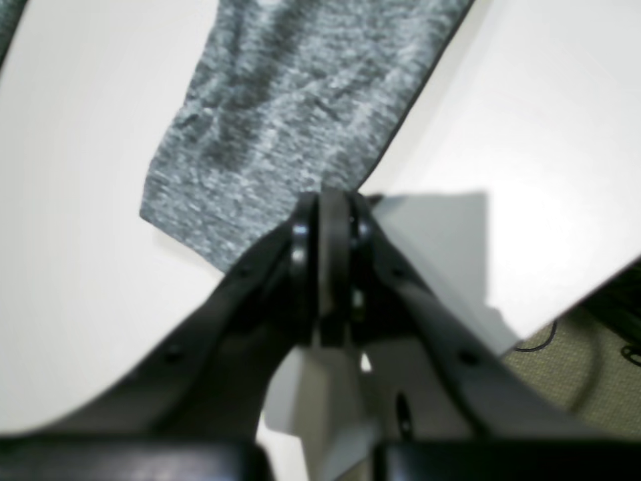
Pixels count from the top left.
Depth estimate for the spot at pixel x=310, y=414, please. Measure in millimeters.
136
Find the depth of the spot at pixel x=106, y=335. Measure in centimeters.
18.3
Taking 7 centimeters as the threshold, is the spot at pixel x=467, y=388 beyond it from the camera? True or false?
false
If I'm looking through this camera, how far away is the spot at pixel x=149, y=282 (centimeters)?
17.0
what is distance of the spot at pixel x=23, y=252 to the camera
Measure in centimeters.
20.3
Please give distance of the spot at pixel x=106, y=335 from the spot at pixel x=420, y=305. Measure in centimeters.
17.1
